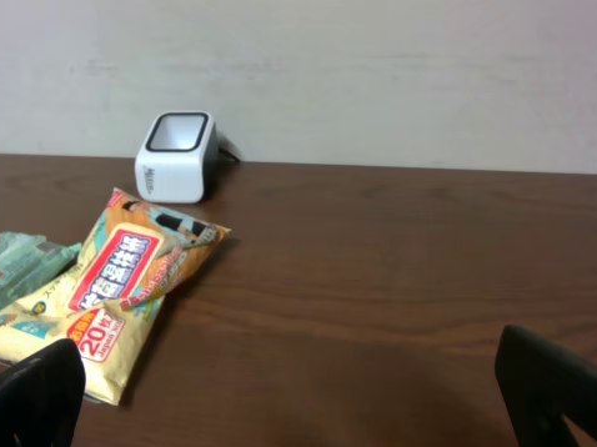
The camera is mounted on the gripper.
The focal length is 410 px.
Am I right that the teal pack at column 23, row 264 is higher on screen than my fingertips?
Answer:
Yes.
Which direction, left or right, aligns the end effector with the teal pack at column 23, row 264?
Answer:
Confirmed: left.
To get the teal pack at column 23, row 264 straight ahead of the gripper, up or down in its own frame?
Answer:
Shift down.
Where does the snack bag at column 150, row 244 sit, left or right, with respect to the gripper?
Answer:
left
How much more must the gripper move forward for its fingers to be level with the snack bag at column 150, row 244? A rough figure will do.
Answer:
23 cm forward.
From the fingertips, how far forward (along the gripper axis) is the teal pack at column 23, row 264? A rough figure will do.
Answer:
24 cm in the pointing direction.
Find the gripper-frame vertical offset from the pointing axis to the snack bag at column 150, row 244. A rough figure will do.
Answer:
Move the gripper 9 cm down.
